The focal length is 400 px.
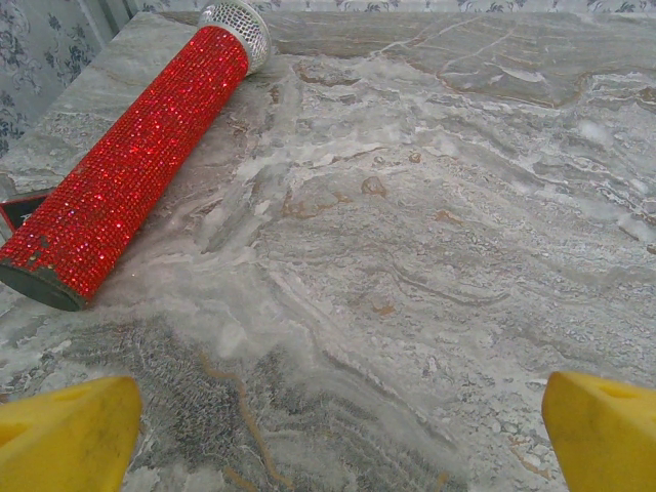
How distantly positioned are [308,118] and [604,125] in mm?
184

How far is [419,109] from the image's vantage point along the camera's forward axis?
0.263 meters

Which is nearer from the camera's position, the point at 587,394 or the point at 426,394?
the point at 587,394

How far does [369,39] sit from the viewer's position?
1.068 ft

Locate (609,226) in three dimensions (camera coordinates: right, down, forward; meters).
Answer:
(0.137, -0.010, 0.197)

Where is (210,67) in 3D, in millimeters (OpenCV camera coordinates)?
(-73, -107, 238)

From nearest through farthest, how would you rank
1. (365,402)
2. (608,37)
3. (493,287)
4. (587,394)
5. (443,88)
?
(587,394) → (365,402) → (493,287) → (443,88) → (608,37)

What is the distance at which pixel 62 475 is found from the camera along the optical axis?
6.6cm

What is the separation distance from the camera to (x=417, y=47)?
313 mm

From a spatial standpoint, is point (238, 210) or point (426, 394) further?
point (238, 210)

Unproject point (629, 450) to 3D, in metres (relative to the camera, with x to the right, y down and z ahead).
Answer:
(0.050, 0.034, 0.066)

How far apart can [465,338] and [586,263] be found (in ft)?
0.236

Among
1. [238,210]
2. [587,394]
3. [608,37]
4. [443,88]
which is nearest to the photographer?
[587,394]

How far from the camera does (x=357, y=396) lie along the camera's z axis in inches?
6.02

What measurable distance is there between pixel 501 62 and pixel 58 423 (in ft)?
1.086

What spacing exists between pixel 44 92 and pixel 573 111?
41.5 cm

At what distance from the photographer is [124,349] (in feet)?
0.556

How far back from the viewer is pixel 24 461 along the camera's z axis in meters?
0.058

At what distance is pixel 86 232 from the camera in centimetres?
17.1

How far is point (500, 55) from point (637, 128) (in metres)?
0.110

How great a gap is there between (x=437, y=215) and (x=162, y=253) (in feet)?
0.459

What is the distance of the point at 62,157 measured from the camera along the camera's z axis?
251 millimetres

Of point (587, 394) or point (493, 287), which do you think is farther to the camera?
point (493, 287)
